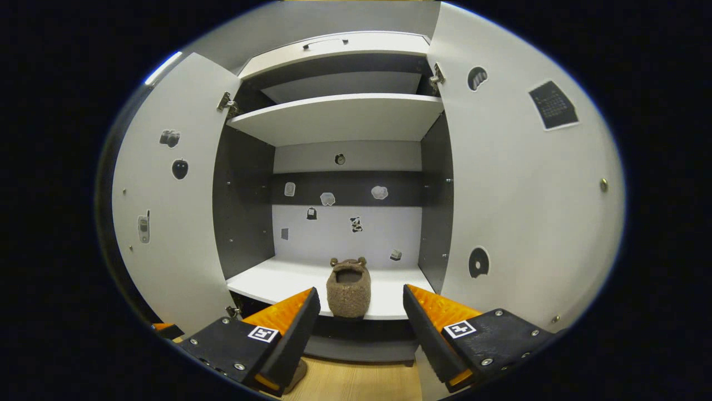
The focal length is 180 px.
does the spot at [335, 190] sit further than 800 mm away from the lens no
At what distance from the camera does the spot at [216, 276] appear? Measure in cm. The spot at [216, 276] is at a depth of 26.0 cm.
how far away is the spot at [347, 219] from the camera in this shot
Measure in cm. In camera coordinates, the spot at [347, 219] has a depth of 47.2 cm.
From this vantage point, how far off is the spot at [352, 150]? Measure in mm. The distance from the camera to the spot at [352, 150] is 477 mm.
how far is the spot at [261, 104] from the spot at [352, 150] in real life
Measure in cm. The distance separating the spot at [352, 150] and the spot at [261, 104] is roughly 32.0 cm.
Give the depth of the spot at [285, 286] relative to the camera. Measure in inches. The distance from the camera to the spot at [285, 286] is 11.9 in.
